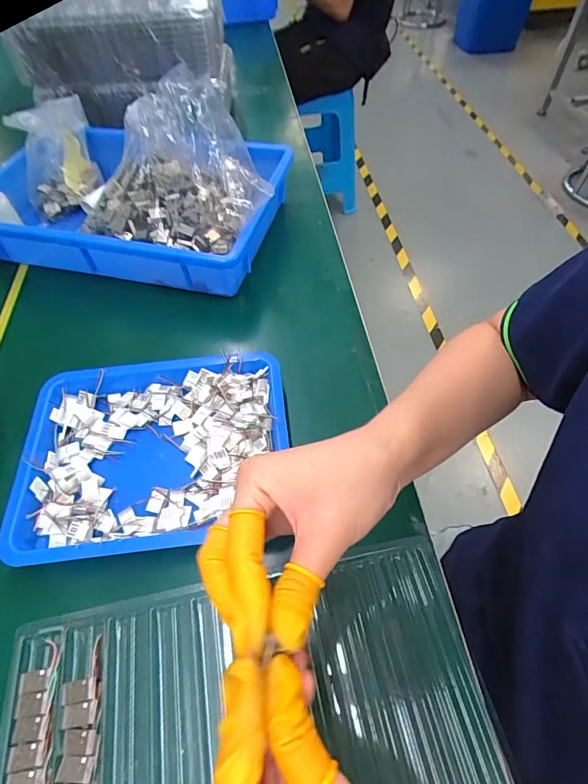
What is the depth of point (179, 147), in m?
0.428
